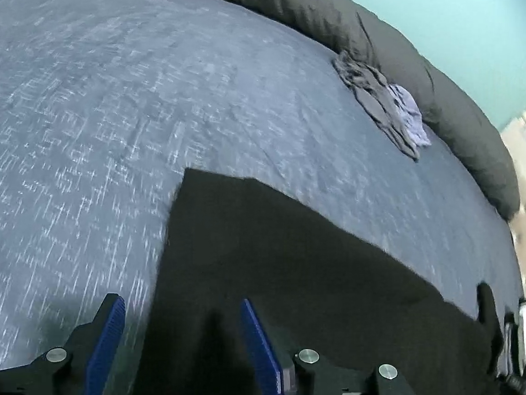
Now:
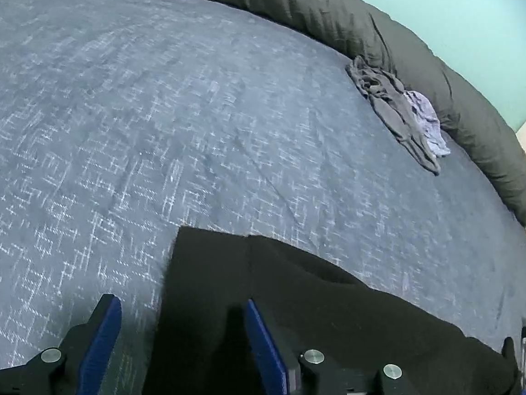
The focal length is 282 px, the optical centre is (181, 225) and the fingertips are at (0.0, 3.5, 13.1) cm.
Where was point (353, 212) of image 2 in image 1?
[334, 179]
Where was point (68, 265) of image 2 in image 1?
[85, 200]
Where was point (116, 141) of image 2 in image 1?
[127, 105]
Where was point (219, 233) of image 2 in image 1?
[218, 175]
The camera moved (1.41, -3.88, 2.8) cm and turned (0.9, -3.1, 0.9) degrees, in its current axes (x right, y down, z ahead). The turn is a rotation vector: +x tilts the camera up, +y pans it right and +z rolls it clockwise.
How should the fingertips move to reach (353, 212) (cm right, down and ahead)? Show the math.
In image 1: (334, 179)
Lens distortion: too large to triangulate
Depth by eye: about 25.1 cm
Right of the camera: about 17.8 cm
Down from the camera: about -1.3 cm
Offset = (right, down, depth) - fingertips = (17.8, -1.3, 25.1) - (0.0, 3.5, 13.1) = (17.8, -4.8, 12.0) cm
Would closing now pinch that exact spot? no
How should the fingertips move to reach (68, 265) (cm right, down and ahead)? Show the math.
In image 1: (85, 200)
Lens distortion: small
Without the rotation = (85, 200) rotated by (-0.9, 3.1, -0.9) degrees = (102, 206)
Parallax in y = 206 - 265 = -59 px
Pixels from centre = 206 - 225 = -19 px
Depth = (focal length * move down - pixels from centre * move ahead) / parallax = (282 * (-3.88) - (-19) * 2.8) / (-59) = (-1094.16 - (-53.2)) / (-59) = -1040.96 / (-59) = 17.6 cm
Right of the camera: about -7.5 cm
Down from the camera: about 2.7 cm
Offset = (right, down, depth) - fingertips = (-7.5, 2.7, 17.6) - (0.0, 3.5, 13.1) = (-7.5, -0.8, 4.5) cm
Would closing now pinch that exact spot? no
